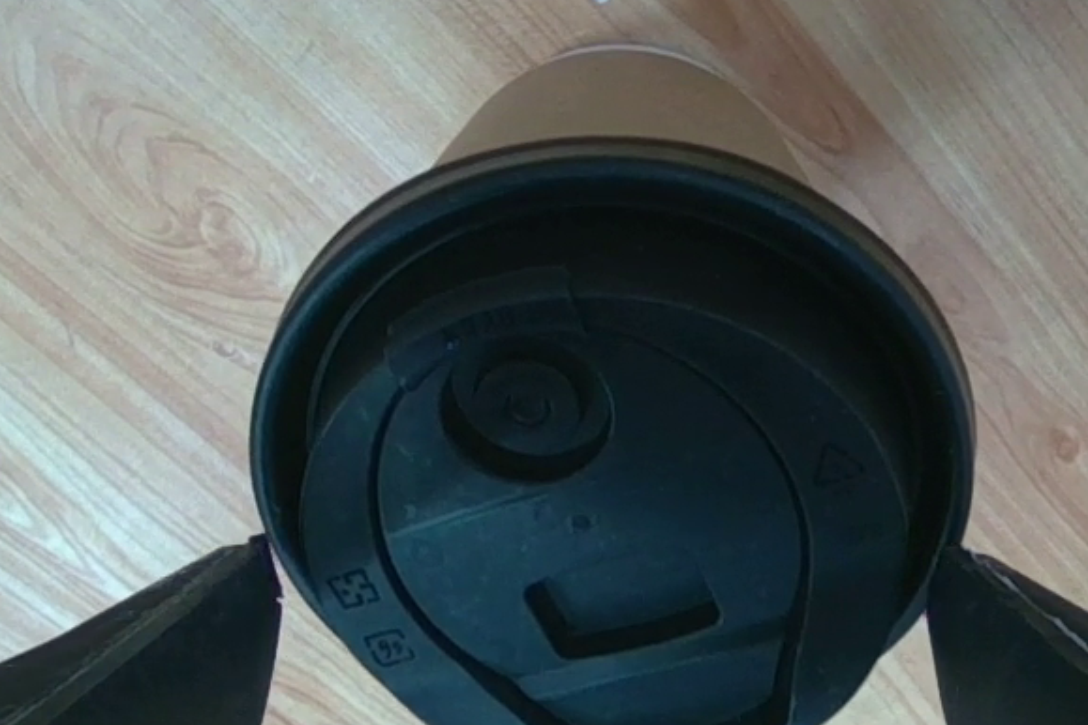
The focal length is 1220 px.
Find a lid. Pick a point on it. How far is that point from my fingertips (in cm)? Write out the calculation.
Where the fingertips would meet: pixel (597, 573), depth ≈ 14.9 cm
Lid: pixel (613, 440), depth ≈ 13.0 cm
Ahead = object depth − fingertip depth = 13.0 − 14.9 = -1.9 cm
Right of the fingertips ≈ 0.2 cm
Down from the fingertips ≈ -1.6 cm
Total distance = √(ahead² + right² + down²) = √((-1.9)² + 0.2² + (-1.6)²) = 2.5 cm
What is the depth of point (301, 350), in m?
0.14
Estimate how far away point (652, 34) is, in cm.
21.2
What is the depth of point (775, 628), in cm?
14.4
